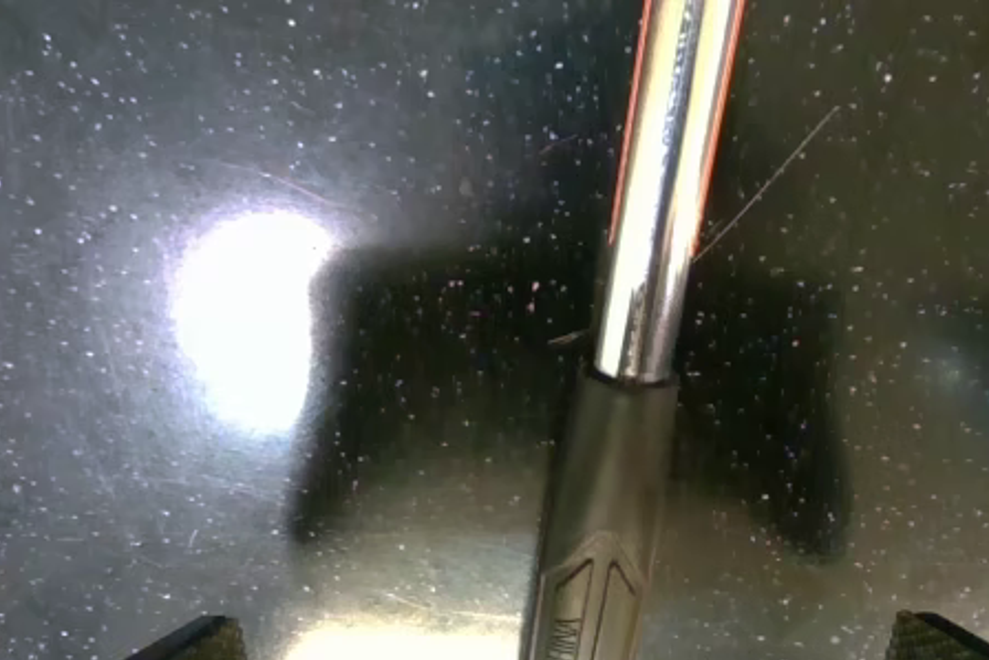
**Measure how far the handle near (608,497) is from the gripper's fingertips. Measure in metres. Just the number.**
0.022

